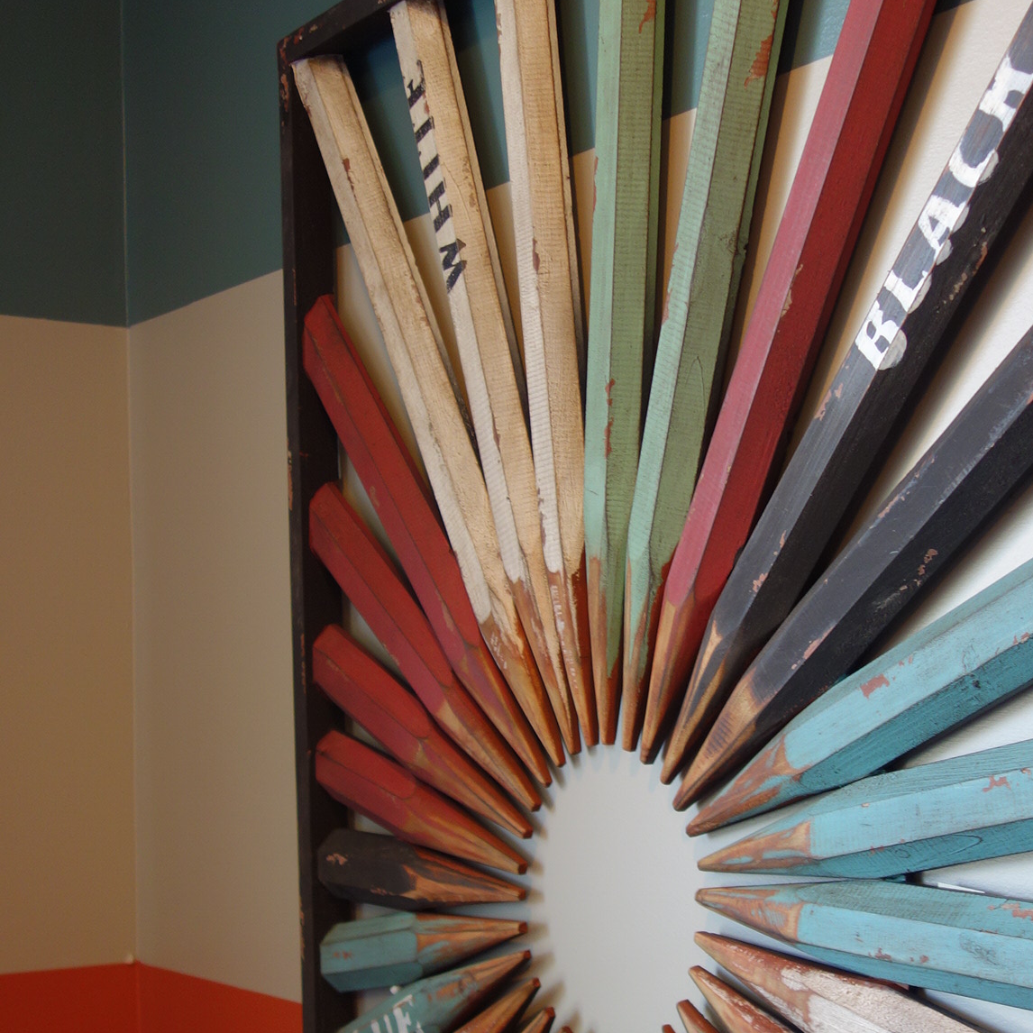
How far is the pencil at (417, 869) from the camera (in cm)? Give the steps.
Opposite edges: (316, 860), (524, 893)
Physical size across the line of sight ≈ 14.8 cm
Size in pixels = √((524 - 316)² + (893 - 860)²) = 211 px
Focal length ≈ 1920 px
Distance = focal length · physical size / size in pixels = 1920 · 14.8 / 211 = 134.7 cm
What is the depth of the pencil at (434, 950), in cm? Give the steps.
Opposite edges: (319, 959), (524, 925)
Physical size across the line of sight ≈ 14.6 cm
Size in pixels = √((524 - 319)² + (959 - 925)²) = 208 px
Distance = focal length · physical size / size in pixels = 1920 · 14.6 / 208 = 134.8 cm
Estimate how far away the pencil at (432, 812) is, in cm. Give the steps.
Opposite edges: (316, 748), (523, 872)
Physical size across the line of sight ≈ 17.0 cm
Size in pixels = √((523 - 316)² + (872 - 748)²) = 241 px
Distance = focal length · physical size / size in pixels = 1920 · 17.0 / 241 = 135.4 cm
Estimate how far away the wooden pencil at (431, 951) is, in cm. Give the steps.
Opposite edges: (319, 960), (523, 928)
Physical size across the line of sight ≈ 14.4 cm
Size in pixels = √((523 - 319)² + (960 - 928)²) = 206 px
Distance = focal length · physical size / size in pixels = 1920 · 14.4 / 206 = 134.2 cm
